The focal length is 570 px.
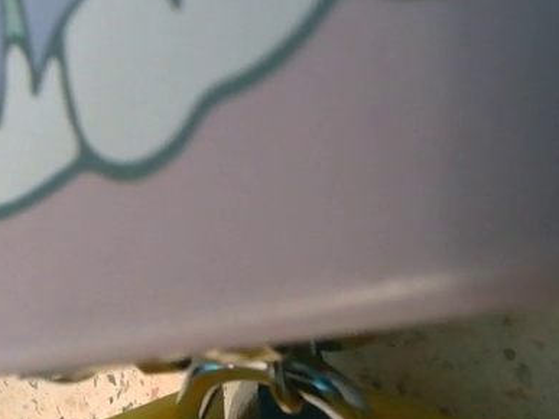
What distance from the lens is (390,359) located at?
0.318 ft

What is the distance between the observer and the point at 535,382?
8.4cm

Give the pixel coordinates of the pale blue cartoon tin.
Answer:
[306,182]

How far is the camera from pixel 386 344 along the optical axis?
9.8 cm

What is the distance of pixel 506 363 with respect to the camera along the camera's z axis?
87mm

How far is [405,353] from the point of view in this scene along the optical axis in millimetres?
96

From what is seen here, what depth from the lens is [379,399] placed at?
0.272ft

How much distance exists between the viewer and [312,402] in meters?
0.070

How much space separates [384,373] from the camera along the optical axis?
0.097m
